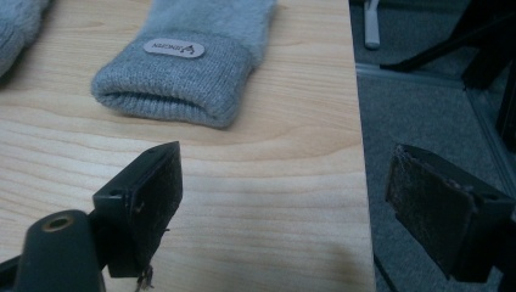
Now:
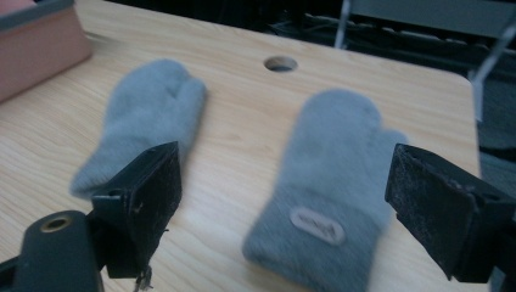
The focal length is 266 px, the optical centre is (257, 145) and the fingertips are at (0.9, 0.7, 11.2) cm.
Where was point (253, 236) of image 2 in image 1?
[101, 71]
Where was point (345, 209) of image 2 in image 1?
[207, 35]
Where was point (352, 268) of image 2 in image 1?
[213, 74]
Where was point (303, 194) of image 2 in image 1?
[162, 32]
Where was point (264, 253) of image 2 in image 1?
[113, 82]
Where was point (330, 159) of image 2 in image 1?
[192, 1]
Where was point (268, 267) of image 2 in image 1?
[128, 107]
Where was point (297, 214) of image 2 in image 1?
[152, 44]
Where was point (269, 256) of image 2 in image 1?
[119, 83]
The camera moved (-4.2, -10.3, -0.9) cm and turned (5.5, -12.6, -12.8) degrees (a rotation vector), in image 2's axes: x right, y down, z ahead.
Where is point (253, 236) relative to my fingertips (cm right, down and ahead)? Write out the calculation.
Same point in image 1: (101, 71)
Lens distortion: small
With the camera's turn undone = (101, 71) rotated by (-5.5, 12.6, 12.8) degrees = (189, 80)
Shift in y = 80 - 236 = -156 px
Pixels from centre = 80 - 145 = -65 px
Depth = (focal length * move down - pixels from centre * move ahead) / shift = (266 * (-10.3) - (-65) * (-0.9)) / (-156) = (-2739.8 - 58.5) / (-156) = -2798.3 / (-156) = 17.9 cm
Right of the camera = (x - centre x) * depth / focal length = (253 - 257) * 17.9 / 266 = -0.3 cm
Down from the camera = (y - centre y) * depth / focal length = (236 - 145) * 17.9 / 266 = 6.1 cm
Offset = (right, down, depth) - fingertips = (-0.3, 6.1, 17.9) - (0.9, 0.7, 11.2) = (-1.2, 5.4, 6.7) cm
Between the fingers? no
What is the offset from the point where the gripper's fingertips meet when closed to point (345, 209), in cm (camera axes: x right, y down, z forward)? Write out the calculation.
Same point in image 1: (207, 35)
Lens distortion: small
With the camera's turn undone = (207, 35) rotated by (-5.5, 12.6, 12.8) degrees = (288, 63)
Shift in y = 63 - 209 = -146 px
Pixels from centre = 63 - 145 = -82 px
Depth = (focal length * move down - pixels from centre * move ahead) / shift = (266 * (-10.3) - (-82) * (-0.9)) / (-146) = (-2739.8 - 73.8) / (-146) = -2813.6 / (-146) = 19.3 cm
Right of the camera = (x - centre x) * depth / focal length = (345 - 257) * 19.3 / 266 = 6.4 cm
Down from the camera = (y - centre y) * depth / focal length = (209 - 145) * 19.3 / 266 = 4.6 cm
Offset = (right, down, depth) - fingertips = (6.4, 4.6, 19.3) - (0.9, 0.7, 11.2) = (5.5, 3.9, 8.1) cm
Between the fingers? no
